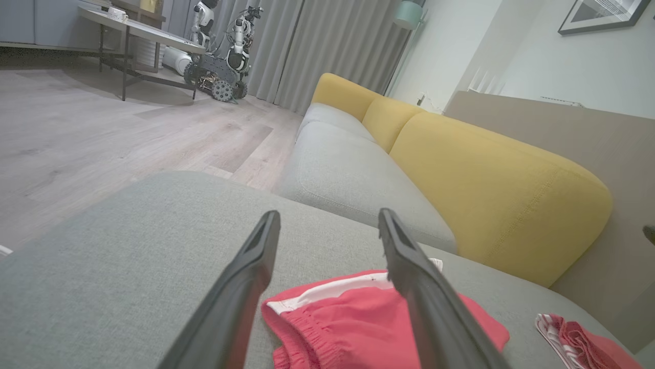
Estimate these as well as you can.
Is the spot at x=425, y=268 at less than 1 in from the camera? no
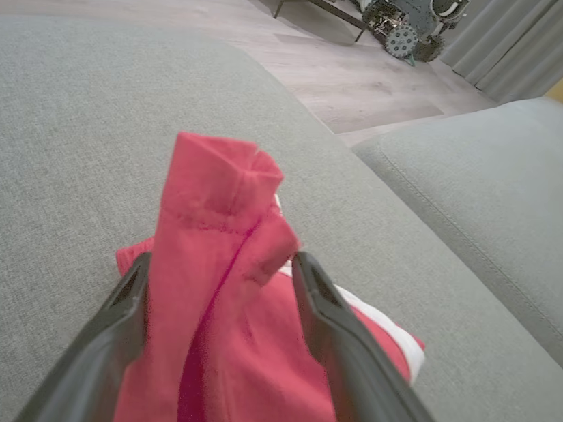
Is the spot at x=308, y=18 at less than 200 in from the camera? yes
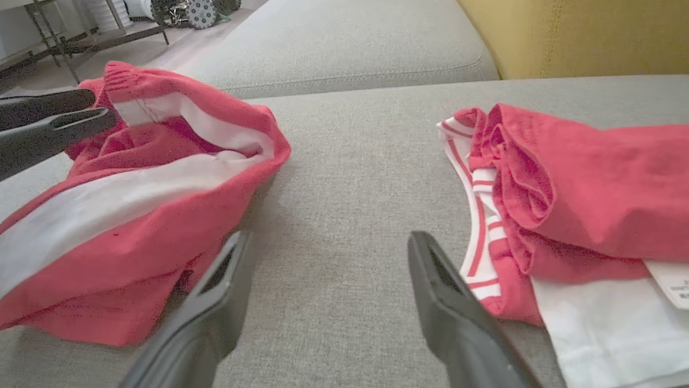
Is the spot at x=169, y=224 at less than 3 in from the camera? no
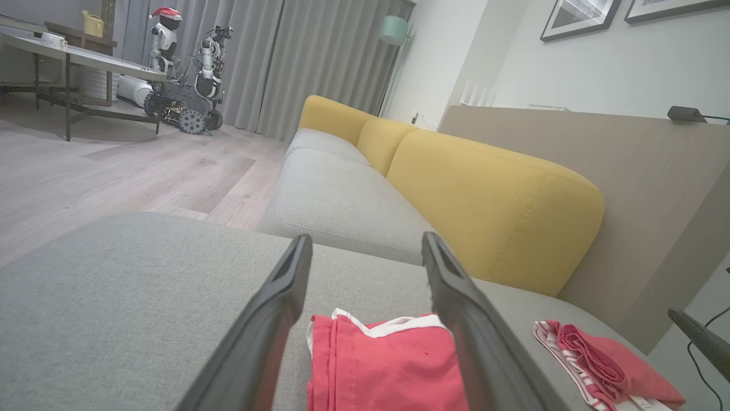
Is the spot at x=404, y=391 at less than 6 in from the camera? no
